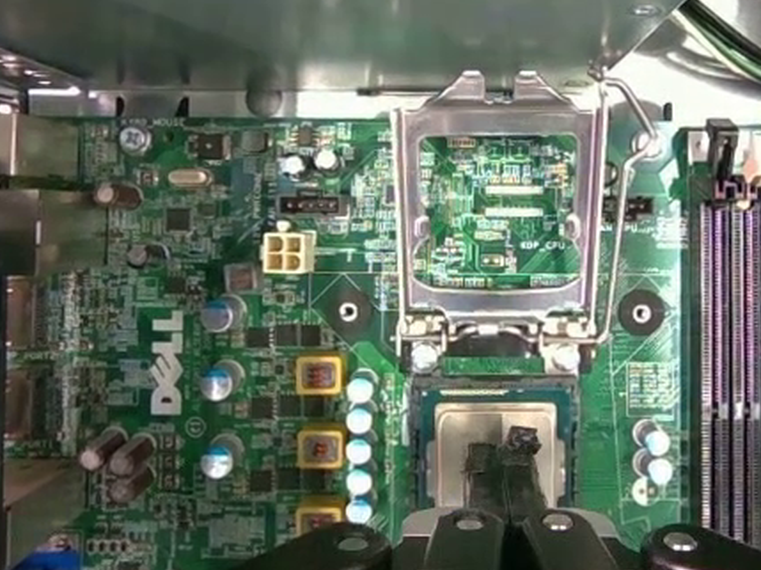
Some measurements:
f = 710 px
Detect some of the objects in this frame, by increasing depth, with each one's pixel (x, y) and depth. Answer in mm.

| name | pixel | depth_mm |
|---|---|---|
| silver capacitor | [123, 490] | 166 |
| silver capacitor | [141, 256] | 169 |
| silver capacitor | [103, 446] | 169 |
| silver capacitor | [133, 453] | 169 |
| silver capacitor | [109, 194] | 170 |
| silver capacitor | [222, 379] | 170 |
| silver capacitor | [226, 451] | 171 |
| silver capacitor | [295, 167] | 171 |
| silver capacitor | [224, 313] | 172 |
| silver capacitor | [327, 162] | 173 |
| metal CPU socket bracket | [563, 316] | 176 |

